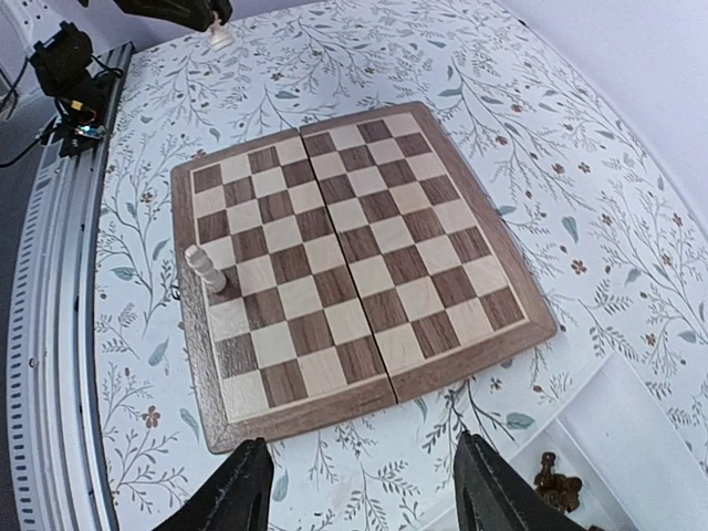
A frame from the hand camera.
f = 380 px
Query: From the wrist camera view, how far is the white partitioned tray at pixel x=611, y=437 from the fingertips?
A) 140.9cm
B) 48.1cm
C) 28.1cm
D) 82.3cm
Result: C
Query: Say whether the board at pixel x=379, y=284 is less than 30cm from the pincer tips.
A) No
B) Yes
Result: B
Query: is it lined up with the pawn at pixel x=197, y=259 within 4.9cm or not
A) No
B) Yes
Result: A
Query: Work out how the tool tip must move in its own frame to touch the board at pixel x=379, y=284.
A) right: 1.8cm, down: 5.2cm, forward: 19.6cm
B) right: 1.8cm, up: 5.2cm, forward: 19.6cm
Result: A
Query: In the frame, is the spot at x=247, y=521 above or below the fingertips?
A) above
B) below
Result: B
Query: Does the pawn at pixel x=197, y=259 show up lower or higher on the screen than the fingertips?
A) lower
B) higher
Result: B
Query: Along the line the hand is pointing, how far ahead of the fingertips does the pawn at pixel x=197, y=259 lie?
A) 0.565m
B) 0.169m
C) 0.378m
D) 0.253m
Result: B
